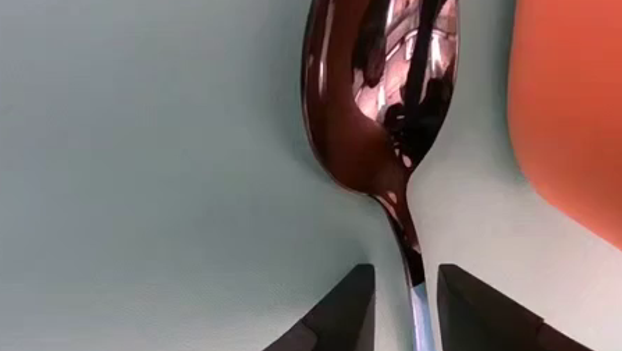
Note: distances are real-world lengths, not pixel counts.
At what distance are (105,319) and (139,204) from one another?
1.01 inches

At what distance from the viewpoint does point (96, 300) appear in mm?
92

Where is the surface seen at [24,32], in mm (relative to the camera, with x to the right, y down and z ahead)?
(-45, -22, 78)

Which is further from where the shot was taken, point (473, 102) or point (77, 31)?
point (473, 102)

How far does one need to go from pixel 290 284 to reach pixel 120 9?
0.210ft

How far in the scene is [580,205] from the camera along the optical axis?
0.09 m

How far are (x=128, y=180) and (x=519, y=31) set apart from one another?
0.289 feet

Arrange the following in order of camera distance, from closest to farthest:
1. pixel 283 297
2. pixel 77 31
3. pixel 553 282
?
pixel 77 31
pixel 283 297
pixel 553 282

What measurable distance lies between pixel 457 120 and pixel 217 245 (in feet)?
0.21

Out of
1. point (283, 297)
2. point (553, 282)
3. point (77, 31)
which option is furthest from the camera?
point (553, 282)

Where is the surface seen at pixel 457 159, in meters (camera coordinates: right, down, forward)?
(0.038, -0.004, 0.113)

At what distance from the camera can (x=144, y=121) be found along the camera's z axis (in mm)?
86

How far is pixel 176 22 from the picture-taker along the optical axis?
3.27 inches

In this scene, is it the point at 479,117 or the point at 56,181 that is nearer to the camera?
the point at 56,181

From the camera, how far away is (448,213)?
117 millimetres

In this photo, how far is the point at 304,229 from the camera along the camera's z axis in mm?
102

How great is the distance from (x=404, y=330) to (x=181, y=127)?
3.12 inches

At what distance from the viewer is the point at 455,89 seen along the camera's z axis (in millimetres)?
106

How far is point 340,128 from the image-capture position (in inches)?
3.61

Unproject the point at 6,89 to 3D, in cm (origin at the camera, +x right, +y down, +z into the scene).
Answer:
(-4.9, -1.4, 7.9)

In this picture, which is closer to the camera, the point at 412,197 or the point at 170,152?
the point at 170,152

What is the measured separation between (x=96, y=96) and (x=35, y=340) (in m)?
0.05

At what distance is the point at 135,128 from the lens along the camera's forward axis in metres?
0.09
